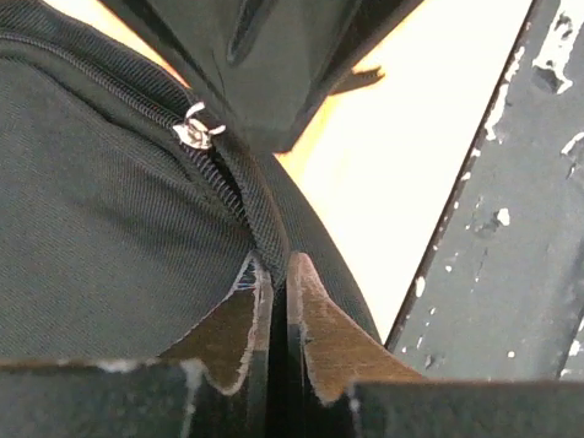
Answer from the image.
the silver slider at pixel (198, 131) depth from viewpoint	6.7 inches
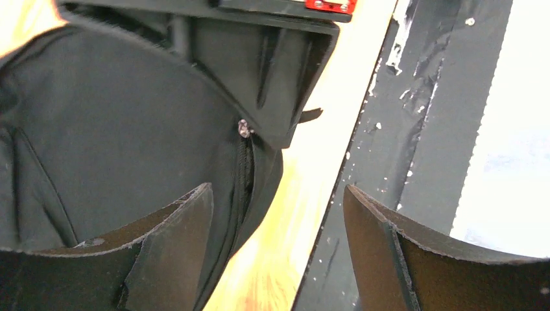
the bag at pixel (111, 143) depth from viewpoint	10.9 inches
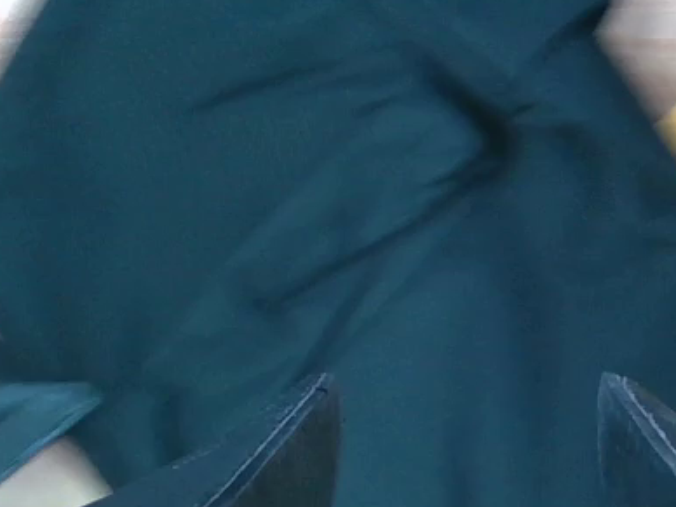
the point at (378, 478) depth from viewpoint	13.4 inches
